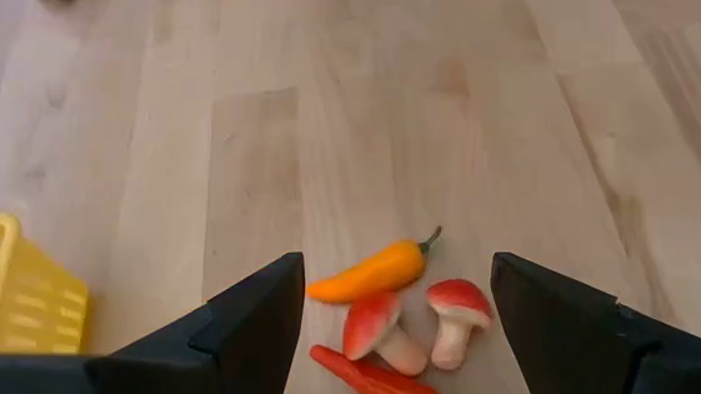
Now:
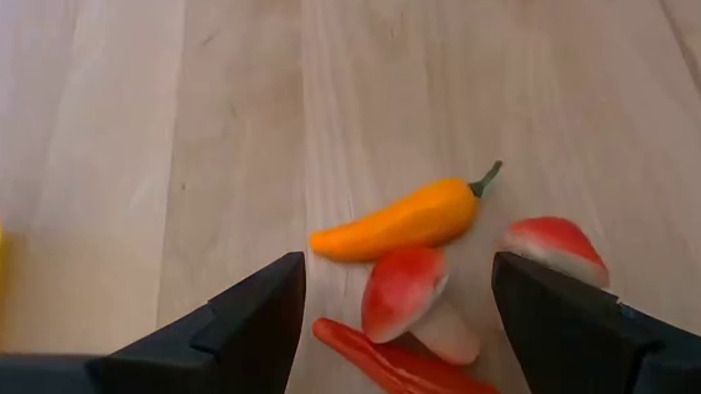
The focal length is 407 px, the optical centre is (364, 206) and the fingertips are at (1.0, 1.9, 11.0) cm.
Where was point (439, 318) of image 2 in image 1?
[395, 341]
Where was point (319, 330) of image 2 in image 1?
[314, 353]
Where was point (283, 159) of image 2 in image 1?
[286, 230]
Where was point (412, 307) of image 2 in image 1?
[377, 333]
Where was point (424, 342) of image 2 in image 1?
[385, 358]
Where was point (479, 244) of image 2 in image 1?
[428, 287]
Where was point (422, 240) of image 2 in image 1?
[384, 287]
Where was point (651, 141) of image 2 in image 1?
[556, 205]
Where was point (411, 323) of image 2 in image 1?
[375, 344]
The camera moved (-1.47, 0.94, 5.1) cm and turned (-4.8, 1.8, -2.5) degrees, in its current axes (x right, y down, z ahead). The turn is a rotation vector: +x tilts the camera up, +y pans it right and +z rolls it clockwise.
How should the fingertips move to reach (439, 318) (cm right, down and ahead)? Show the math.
Match in image 1: (395, 341)
Lens distortion: small
Corrected for the turn = (395, 341) rotated by (4.8, -1.8, 2.5) degrees = (377, 305)
Shift in x = 377 - 439 = -62 px
Pixels from centre = 377 - 364 = 13 px
Depth = (focal length * move right - pixels from centre * move ahead) / shift = (407 * (-1.47) - 13 * 5.1) / (-62) = (-598.29 - 66.3) / (-62) = -664.59 / (-62) = 10.7 cm
Right of the camera = (x - centre x) * depth / focal length = (439 - 364) * 10.7 / 407 = 2.0 cm
Down from the camera = (y - centre y) * depth / focal length = (318 - 206) * 10.7 / 407 = 2.9 cm
Offset = (right, down, depth) - fingertips = (2.0, 2.9, 10.7) - (1.0, 1.9, 11.0) = (1.0, 1.0, -0.3) cm
Between the fingers? yes
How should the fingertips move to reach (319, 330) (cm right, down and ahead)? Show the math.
Match in image 1: (314, 353)
Lens distortion: small
Corrected for the turn = (314, 353) rotated by (4.8, -1.8, 2.5) degrees = (297, 314)
Shift in x = 297 - 319 = -22 px
Pixels from centre = 297 - 364 = -67 px
Depth = (focal length * move right - pixels from centre * move ahead) / shift = (407 * (-1.47) - (-67) * 5.1) / (-22) = (-598.29 - (-341.7)) / (-22) = -256.59 / (-22) = 11.7 cm
Right of the camera = (x - centre x) * depth / focal length = (319 - 364) * 11.7 / 407 = -1.3 cm
Down from the camera = (y - centre y) * depth / focal length = (330 - 206) * 11.7 / 407 = 3.6 cm
Offset = (right, down, depth) - fingertips = (-1.3, 3.6, 11.7) - (1.0, 1.9, 11.0) = (-2.3, 1.7, 0.7) cm
Between the fingers? maybe
